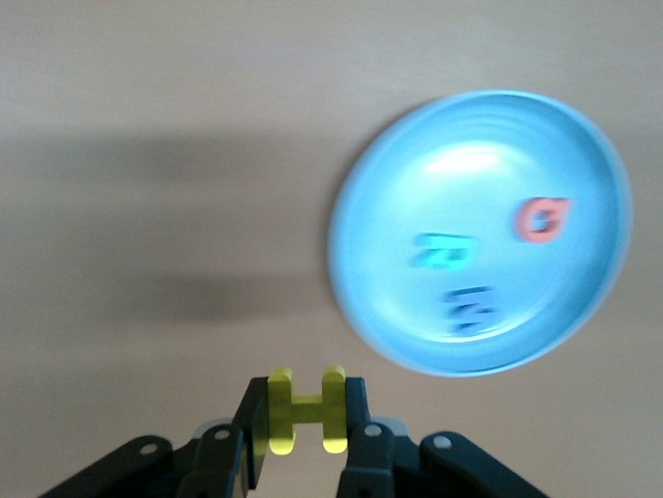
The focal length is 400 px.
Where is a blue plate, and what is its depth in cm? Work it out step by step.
Position in the image: (480, 228)
Opposite edges: (479, 92), (479, 374)
Size in the image = 374 - 92 = 282 px
True size ~ 19.6 cm
Distance from the camera = focal length * true size / size in the image = 400 * 19.6 / 282 = 27.8 cm
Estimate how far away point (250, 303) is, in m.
0.290
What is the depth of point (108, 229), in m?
0.267
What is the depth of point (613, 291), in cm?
31.0
